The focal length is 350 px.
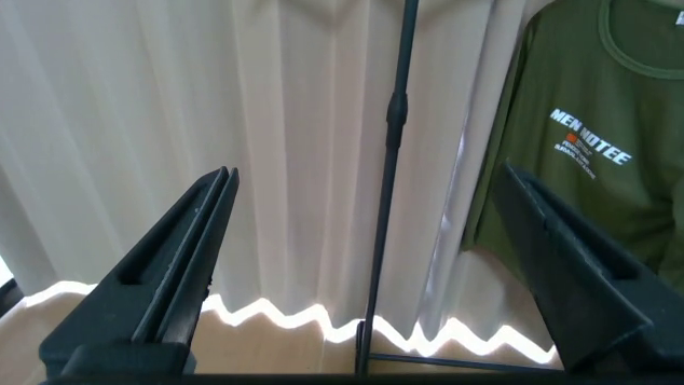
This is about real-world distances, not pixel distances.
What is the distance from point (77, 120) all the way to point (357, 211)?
0.725 m

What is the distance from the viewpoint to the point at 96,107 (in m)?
0.829

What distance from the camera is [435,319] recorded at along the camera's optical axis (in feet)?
3.562

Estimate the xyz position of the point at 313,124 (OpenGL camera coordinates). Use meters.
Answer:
(-0.067, 0.157, -0.811)

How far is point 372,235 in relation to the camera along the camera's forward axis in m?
0.975

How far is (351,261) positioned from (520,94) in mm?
592

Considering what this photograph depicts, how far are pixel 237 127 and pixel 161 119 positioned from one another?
18.0 centimetres

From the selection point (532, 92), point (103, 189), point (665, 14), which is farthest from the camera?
point (103, 189)

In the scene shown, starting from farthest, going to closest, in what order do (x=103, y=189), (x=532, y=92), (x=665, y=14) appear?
(x=103, y=189) → (x=532, y=92) → (x=665, y=14)

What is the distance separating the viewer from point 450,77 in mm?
715

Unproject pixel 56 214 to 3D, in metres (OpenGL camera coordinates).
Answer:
(-0.868, -0.066, -1.064)

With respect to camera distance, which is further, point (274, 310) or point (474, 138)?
point (274, 310)

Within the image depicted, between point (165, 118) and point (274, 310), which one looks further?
point (274, 310)

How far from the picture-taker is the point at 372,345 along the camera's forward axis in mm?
1131

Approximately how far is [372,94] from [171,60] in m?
0.428

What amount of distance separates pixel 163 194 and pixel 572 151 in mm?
955

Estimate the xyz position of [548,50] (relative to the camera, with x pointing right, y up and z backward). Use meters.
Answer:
(0.376, 0.260, -0.650)

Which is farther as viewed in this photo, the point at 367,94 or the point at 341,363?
the point at 341,363

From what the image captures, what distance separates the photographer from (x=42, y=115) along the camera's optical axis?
86.7cm

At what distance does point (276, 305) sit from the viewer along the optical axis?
46.95 inches

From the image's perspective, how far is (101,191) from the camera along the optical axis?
98.0 centimetres

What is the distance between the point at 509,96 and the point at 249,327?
3.350 ft

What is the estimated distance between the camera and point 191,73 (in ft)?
2.475
